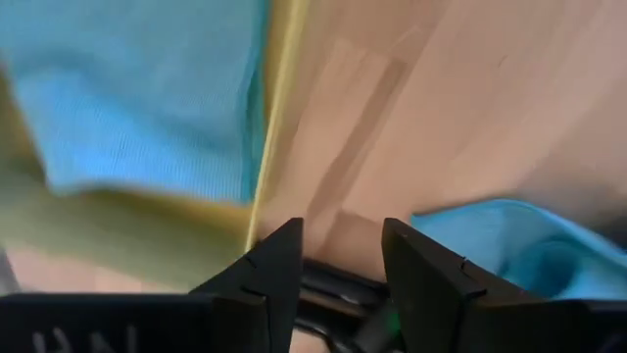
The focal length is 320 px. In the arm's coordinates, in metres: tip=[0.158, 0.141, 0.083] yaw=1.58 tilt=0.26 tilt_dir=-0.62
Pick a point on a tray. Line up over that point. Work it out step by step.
Tray: at (147, 233)
Where the gripper would land: (358, 125)
Offset right in the picture ≈ -0.148 m
Offset up in the picture ≈ -0.083 m
Picture right, in the arm's axes = (cos(yaw), sin(yaw)) = (cos(1.58), sin(1.58)) = (-0.009, 1.000)
Picture up, in the arm's axes = (-sin(yaw), cos(yaw)) = (-1.000, -0.009)
Move = offset right × picture right + offset up × picture up = -0.148 × (-0.009, 1.000) + (-0.083) × (-1.000, -0.009) = (0.084, -0.147) m
Goal = tip + move = (0.158, 0.141) + (0.084, -0.147) = (0.242, -0.006) m
Distance to move = √(0.084² + (-0.147)²) = 0.169 m
Lined up to begin with (within 0.02 m)? 0.169 ≥ 0.02, so no
